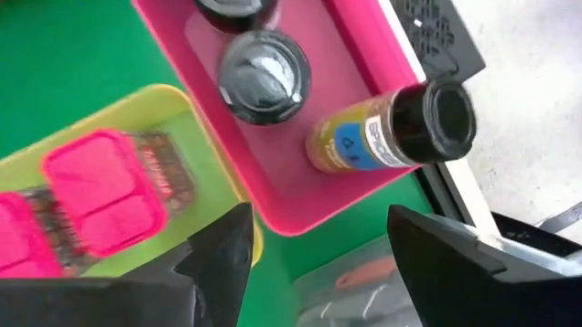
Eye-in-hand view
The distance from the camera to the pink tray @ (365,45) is 21.5 cm.
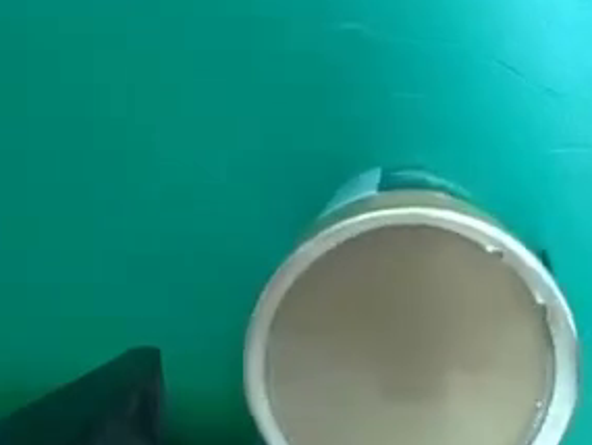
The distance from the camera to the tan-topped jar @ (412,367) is 11.4 cm.
